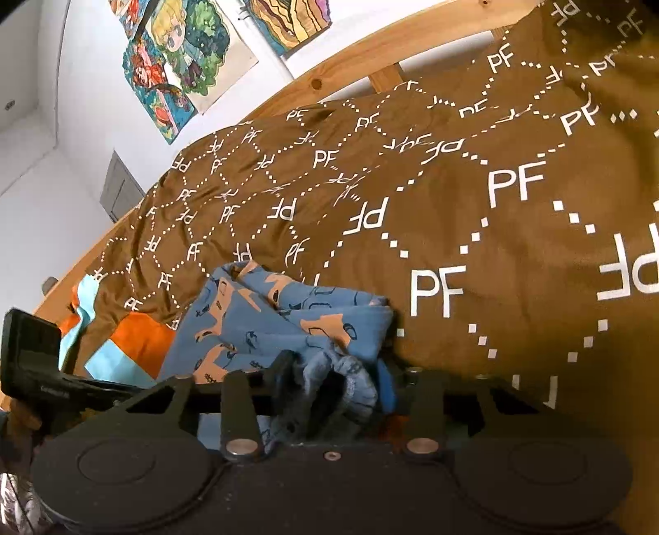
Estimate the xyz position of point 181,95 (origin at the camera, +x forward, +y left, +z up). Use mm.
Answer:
(630, 404, 500)

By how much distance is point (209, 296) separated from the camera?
0.859 feet

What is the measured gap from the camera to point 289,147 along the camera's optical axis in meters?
0.41

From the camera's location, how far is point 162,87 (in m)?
0.64

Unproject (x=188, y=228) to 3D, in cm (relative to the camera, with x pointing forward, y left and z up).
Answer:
(41.5, 21.5, 8.2)

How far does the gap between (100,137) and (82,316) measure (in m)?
1.22

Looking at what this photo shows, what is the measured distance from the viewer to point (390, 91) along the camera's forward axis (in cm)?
33.9

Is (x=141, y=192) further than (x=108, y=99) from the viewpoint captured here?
Yes

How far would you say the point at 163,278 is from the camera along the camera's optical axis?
40.6cm

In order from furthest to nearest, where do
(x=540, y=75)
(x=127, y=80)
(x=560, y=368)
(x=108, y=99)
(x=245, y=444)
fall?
(x=108, y=99), (x=127, y=80), (x=540, y=75), (x=560, y=368), (x=245, y=444)

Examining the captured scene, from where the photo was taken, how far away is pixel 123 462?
0.04m

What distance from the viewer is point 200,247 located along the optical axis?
0.39 meters

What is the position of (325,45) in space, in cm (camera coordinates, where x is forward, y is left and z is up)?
(40.7, 1.5, 40.4)

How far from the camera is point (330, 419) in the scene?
11.2cm

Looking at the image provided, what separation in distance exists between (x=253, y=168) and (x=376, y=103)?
0.20 meters

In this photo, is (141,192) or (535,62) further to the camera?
(141,192)

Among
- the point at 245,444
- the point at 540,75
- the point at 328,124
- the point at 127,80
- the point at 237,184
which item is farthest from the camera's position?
the point at 127,80

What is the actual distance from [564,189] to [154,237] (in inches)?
19.87

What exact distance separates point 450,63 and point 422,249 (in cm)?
31.7

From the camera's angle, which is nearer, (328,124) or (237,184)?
(328,124)

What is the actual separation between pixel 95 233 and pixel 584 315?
232.5cm

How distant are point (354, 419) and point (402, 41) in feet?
1.39

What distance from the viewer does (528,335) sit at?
0.347ft
